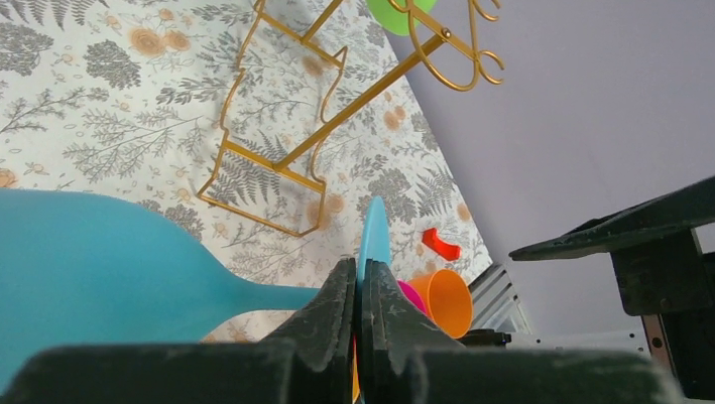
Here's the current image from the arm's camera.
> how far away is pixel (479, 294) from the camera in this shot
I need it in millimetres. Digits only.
830
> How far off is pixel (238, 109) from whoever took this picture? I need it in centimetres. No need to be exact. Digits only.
61
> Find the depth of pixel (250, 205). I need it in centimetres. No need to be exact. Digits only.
58
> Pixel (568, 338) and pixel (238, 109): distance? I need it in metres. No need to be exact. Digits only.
0.76
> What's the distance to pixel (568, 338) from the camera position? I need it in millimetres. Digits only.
861
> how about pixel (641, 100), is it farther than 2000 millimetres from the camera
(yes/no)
No.
